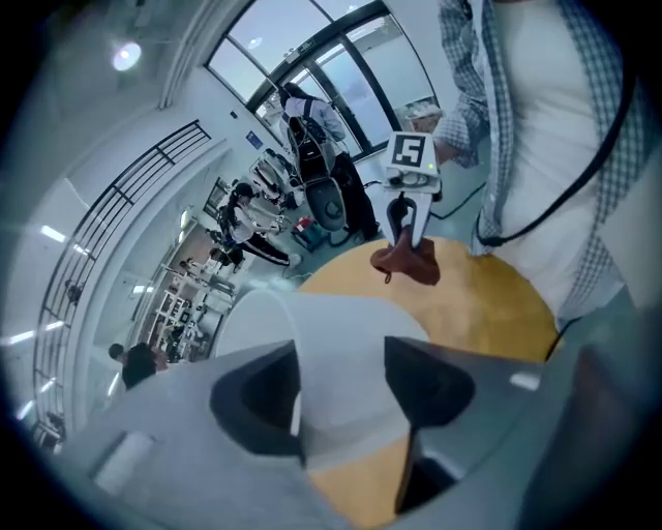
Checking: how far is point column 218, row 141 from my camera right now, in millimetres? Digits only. 2583
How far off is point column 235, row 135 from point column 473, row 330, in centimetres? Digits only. 465.8
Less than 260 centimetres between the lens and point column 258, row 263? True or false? false
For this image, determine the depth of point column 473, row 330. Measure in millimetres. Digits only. 266
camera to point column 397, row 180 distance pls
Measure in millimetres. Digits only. 230
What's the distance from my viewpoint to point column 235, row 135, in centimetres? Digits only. 256.7
